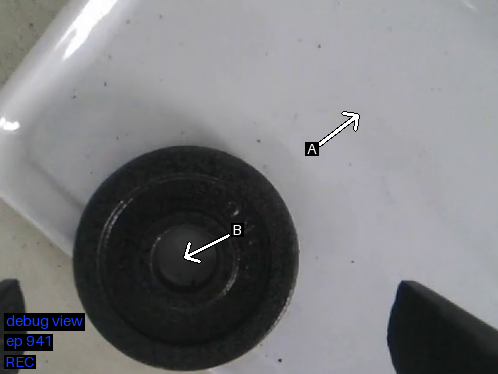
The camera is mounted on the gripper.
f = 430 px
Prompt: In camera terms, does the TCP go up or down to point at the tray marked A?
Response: up

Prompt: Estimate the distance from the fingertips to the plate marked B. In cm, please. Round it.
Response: 7

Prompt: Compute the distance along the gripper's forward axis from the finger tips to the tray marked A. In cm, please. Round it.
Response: 9

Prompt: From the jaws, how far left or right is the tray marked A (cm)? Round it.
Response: 6 to the right

